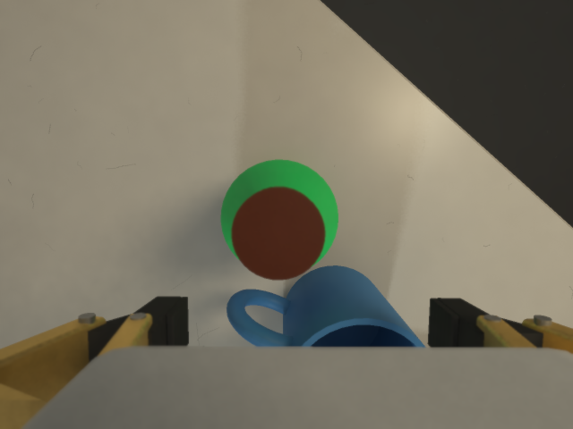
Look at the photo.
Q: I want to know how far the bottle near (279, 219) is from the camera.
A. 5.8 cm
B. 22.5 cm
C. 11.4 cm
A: C
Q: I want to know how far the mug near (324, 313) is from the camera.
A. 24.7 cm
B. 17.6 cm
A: B
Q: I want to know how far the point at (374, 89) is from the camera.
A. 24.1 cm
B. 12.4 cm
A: A
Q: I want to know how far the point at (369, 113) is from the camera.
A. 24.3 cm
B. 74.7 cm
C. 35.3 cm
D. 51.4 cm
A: A
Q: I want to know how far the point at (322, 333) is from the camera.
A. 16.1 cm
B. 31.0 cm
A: A
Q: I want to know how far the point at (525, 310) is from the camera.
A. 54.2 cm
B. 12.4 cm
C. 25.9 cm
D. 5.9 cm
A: C
